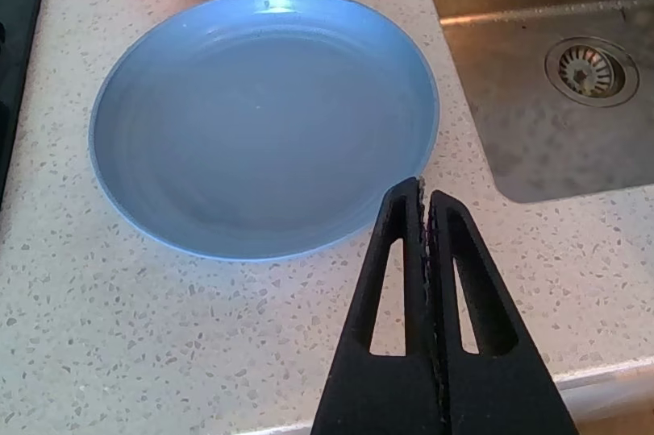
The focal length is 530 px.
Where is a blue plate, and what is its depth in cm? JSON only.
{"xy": [265, 115], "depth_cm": 32.3}
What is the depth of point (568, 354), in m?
0.265
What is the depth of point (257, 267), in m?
0.281
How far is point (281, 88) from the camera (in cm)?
33.2
